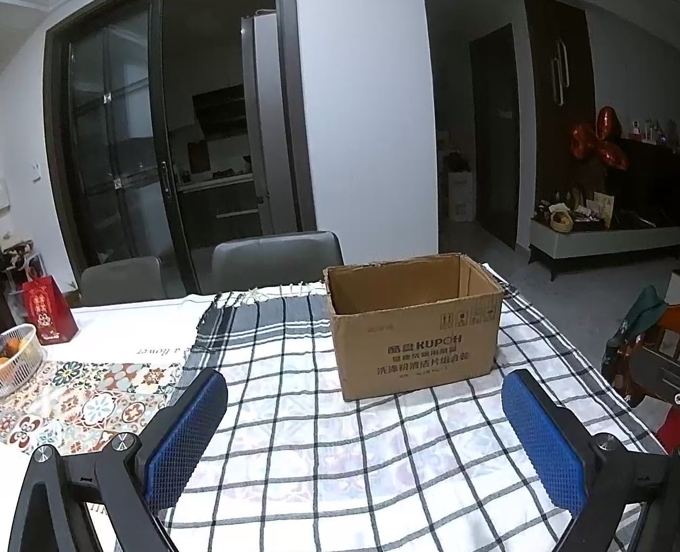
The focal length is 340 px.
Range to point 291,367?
542 mm
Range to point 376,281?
532 mm
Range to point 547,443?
74 mm
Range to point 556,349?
480 mm
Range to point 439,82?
3181 mm
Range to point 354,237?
1589 mm
